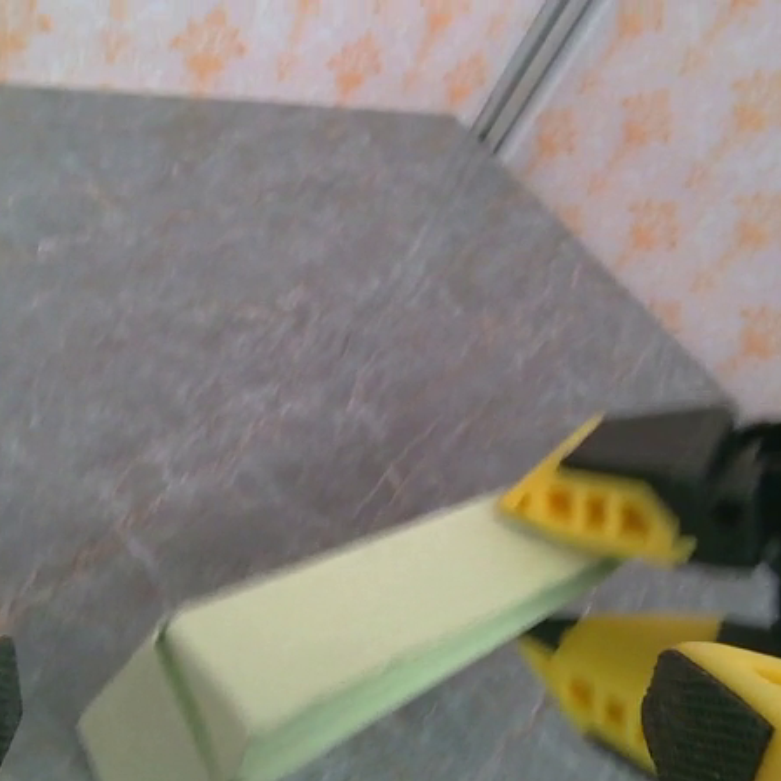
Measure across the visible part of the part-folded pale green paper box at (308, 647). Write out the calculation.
Real size ~ 14.5 cm
Endpoints: (96, 771), (516, 526)
Size in pixels = sqrt((516 - 96)**2 + (771 - 526)**2) = 486 px
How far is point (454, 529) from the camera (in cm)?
19.7
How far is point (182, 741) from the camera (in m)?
0.152
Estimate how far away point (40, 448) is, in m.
0.285
